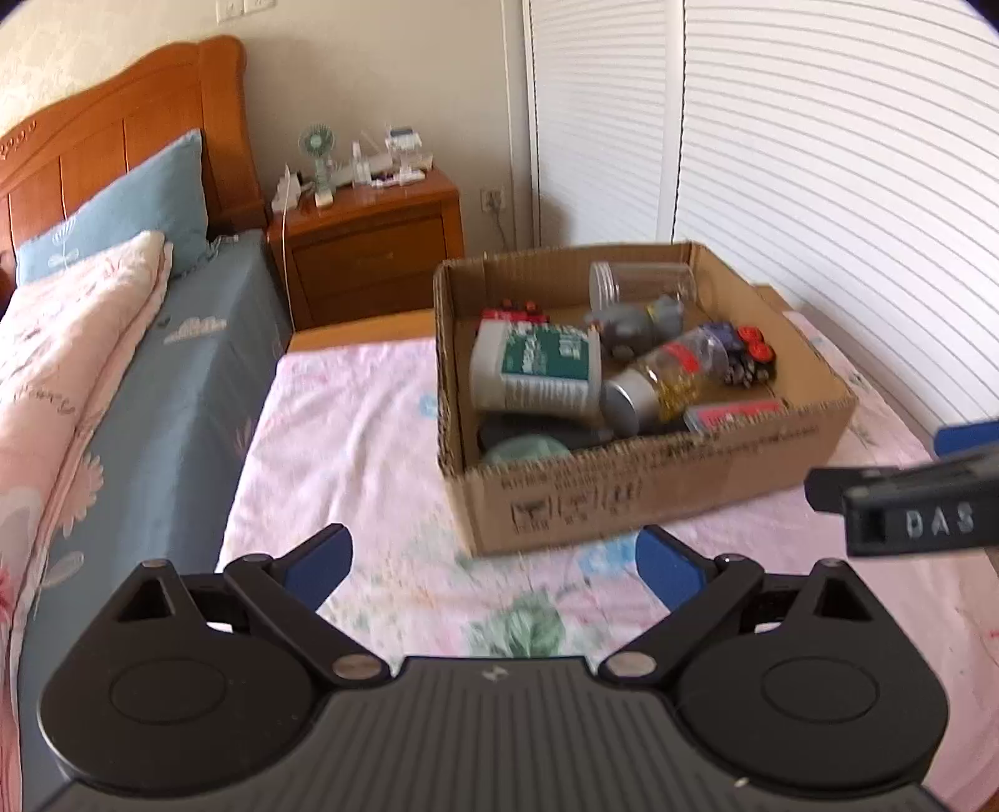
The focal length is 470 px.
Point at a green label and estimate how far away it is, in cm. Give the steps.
Pixel: (553, 350)
Endpoints: (506, 347), (589, 354)
Size in pixels = sqrt((589 - 506)^2 + (354 - 347)^2) = 83 px
Real size ≈ 5.4 cm
Distance from the camera = focal length * real size / size in pixels = 470 * 5.4 / 83 = 30.6 cm
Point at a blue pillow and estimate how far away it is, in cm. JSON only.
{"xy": [161, 195], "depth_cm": 79.8}
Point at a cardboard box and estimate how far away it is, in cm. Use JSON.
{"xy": [622, 486], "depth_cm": 23.0}
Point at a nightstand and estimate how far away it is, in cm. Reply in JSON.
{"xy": [366, 255], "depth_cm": 105.4}
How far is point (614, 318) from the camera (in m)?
0.330
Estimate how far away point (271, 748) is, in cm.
4.0
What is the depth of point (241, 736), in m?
0.041
